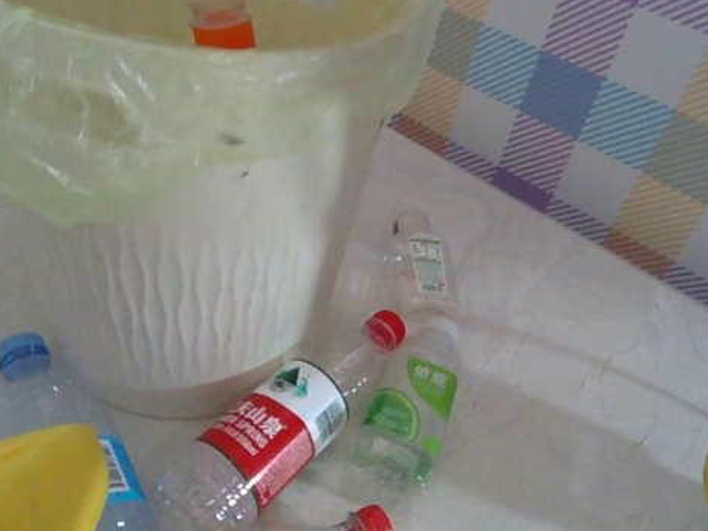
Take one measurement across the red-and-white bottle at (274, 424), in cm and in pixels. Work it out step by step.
Real size ≈ 5.9 cm
Edge pixels: (246, 398), (310, 459)
Size in pixels = sqrt((310 - 246)^2 + (459 - 398)^2) = 88 px
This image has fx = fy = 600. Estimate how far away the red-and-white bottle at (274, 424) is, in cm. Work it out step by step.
Distance = focal length * real size / size in pixels = 600 * 5.9 / 88 = 40.2 cm
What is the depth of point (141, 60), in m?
0.249
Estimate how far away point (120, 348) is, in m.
0.386
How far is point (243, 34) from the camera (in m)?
0.306
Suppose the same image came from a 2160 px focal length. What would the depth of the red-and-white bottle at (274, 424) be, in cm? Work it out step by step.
Distance = focal length * real size / size in pixels = 2160 * 5.9 / 88 = 144.8 cm
